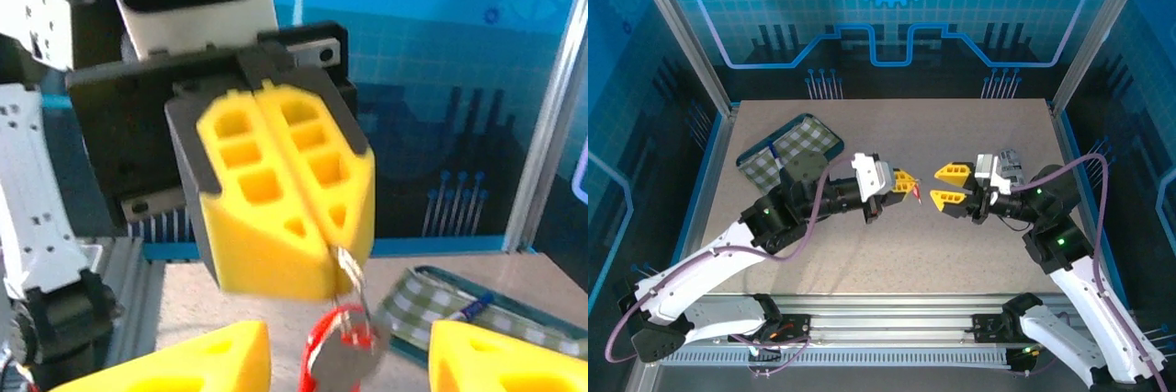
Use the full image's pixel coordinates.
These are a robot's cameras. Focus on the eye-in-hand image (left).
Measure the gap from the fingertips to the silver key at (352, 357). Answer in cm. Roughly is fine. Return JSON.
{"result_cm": 3}
